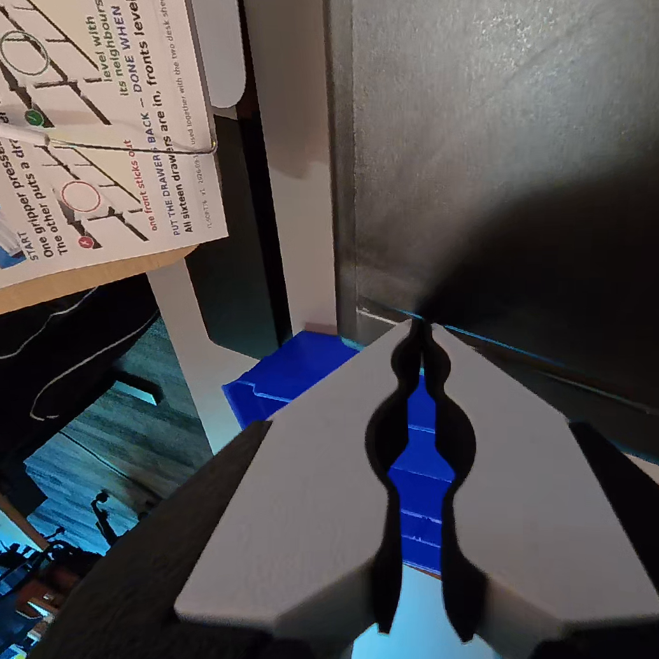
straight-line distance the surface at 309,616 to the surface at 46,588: 3848 mm
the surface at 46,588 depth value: 3229 mm
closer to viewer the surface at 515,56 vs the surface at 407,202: The surface at 515,56
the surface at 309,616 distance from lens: 63 mm
